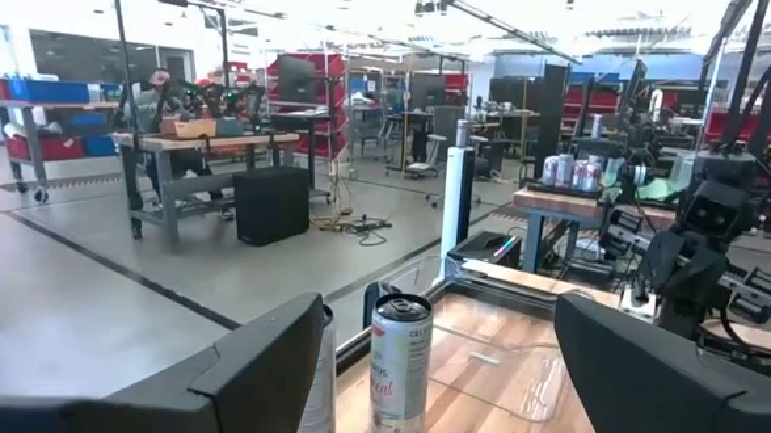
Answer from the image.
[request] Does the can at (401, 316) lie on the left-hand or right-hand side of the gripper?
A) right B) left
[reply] B
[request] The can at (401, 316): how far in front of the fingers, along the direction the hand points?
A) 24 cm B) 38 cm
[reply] A
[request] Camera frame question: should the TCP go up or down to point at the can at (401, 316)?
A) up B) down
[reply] B
